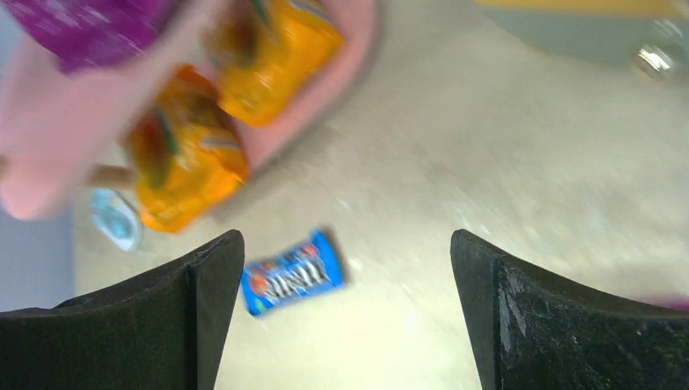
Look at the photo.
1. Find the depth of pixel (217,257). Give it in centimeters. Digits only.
11.9
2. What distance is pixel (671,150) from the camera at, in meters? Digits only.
0.245
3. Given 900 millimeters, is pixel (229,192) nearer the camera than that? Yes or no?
yes
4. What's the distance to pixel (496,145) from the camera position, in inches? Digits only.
12.0
